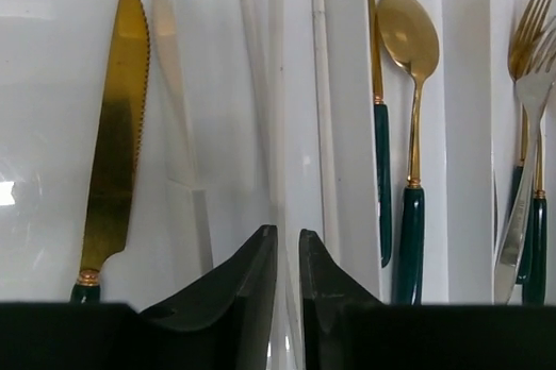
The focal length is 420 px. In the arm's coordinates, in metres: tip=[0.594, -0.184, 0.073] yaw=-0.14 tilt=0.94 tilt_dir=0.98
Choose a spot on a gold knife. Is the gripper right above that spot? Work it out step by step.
Gold knife: at (118, 137)
Where the gripper would land: (241, 221)
Error right in the picture ≈ -0.049 m
Error up in the picture ≈ 0.035 m
Picture right, in the arm's axes = (cos(yaw), sin(yaw)) = (cos(-0.14), sin(-0.14)) = (0.990, -0.140)
Picture up, in the arm's axes = (-sin(yaw), cos(yaw)) = (0.140, 0.990)
Move = error right · picture right + error up · picture up = -0.049 · (0.990, -0.140) + 0.035 · (0.140, 0.990) = (-0.044, 0.042) m
Goal = tip + move = (0.594, -0.184) + (-0.044, 0.042) = (0.550, -0.142) m
Distance to move = √((-0.044)² + 0.042²) = 0.061 m
Lined up (within 0.02 m)? 0.061 ≥ 0.02, so no
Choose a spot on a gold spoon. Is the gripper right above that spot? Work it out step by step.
Gold spoon: at (407, 29)
Where the gripper would land: (241, 221)
Error right in the picture ≈ 0.084 m
Error up in the picture ≈ 0.094 m
Picture right, in the arm's axes = (cos(yaw), sin(yaw)) = (cos(-0.14), sin(-0.14)) = (0.990, -0.140)
Picture up, in the arm's axes = (-sin(yaw), cos(yaw)) = (0.140, 0.990)
Move = error right · picture right + error up · picture up = 0.084 · (0.990, -0.140) + 0.094 · (0.140, 0.990) = (0.096, 0.081) m
Goal = tip + move = (0.594, -0.184) + (0.096, 0.081) = (0.690, -0.103) m
Distance to move = √(0.096² + 0.081²) = 0.126 m
Lined up (within 0.02 m)? 0.126 ≥ 0.02, so no
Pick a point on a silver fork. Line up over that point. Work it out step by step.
Silver fork: at (533, 87)
Where the gripper would land: (241, 221)
Error right in the picture ≈ 0.196 m
Error up in the picture ≈ 0.075 m
Picture right, in the arm's axes = (cos(yaw), sin(yaw)) = (cos(-0.14), sin(-0.14)) = (0.990, -0.140)
Picture up, in the arm's axes = (-sin(yaw), cos(yaw)) = (0.140, 0.990)
Move = error right · picture right + error up · picture up = 0.196 · (0.990, -0.140) + 0.075 · (0.140, 0.990) = (0.205, 0.047) m
Goal = tip + move = (0.594, -0.184) + (0.205, 0.047) = (0.799, -0.137) m
Distance to move = √(0.205² + 0.047²) = 0.210 m
Lined up before the move (within 0.02 m)? 0.210 ≥ 0.02, so no
